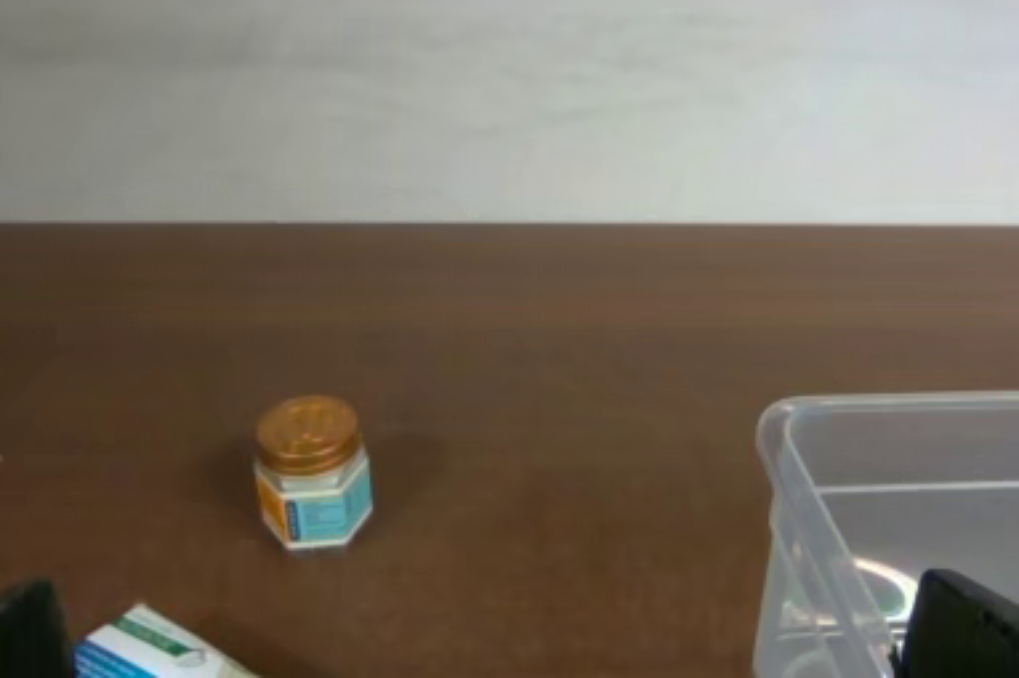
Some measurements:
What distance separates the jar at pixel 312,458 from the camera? around 32.4 cm
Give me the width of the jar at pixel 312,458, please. around 4.2 cm
